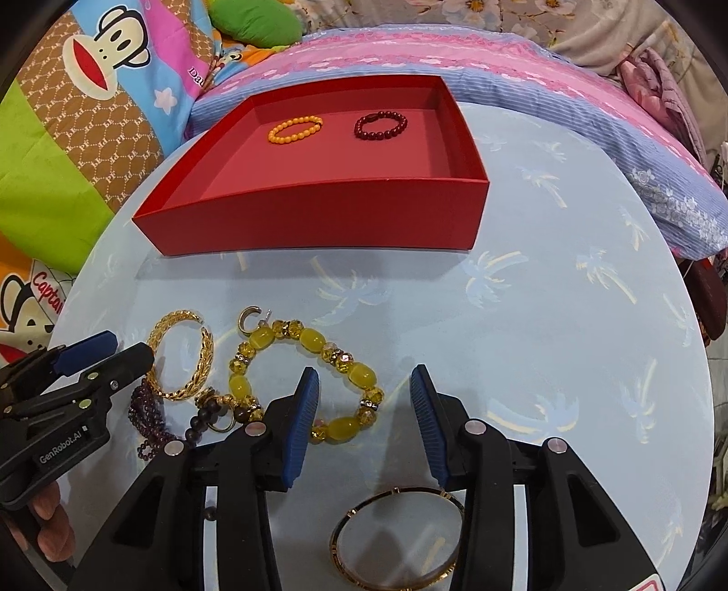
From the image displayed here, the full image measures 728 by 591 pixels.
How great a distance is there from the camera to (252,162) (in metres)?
0.25

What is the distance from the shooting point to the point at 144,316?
0.17 metres

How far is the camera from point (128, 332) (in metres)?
0.16

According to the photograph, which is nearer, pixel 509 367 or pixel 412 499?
pixel 412 499

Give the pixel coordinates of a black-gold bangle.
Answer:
(396, 541)

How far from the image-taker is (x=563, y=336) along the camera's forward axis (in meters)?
0.13

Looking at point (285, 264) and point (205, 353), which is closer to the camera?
point (205, 353)

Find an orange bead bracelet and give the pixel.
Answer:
(295, 130)

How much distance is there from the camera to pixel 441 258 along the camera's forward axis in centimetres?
16.0

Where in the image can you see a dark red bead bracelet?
(380,126)

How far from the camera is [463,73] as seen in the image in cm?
28.6

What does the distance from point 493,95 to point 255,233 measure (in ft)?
1.26

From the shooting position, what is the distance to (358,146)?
23.8 centimetres

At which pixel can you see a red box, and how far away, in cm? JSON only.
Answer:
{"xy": [319, 218], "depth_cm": 14.9}

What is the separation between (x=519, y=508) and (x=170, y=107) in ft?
2.14

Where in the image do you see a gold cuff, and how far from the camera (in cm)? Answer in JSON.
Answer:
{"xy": [200, 368], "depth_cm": 13.7}

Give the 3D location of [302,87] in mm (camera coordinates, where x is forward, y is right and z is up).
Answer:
(262, -77, 267)

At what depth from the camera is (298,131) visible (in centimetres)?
27.5

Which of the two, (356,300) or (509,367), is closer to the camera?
(509,367)

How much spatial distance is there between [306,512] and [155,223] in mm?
206

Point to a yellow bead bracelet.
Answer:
[310, 341]

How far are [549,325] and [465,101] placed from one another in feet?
1.18

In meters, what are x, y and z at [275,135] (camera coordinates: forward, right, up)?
(0.277, -0.106, 0.201)
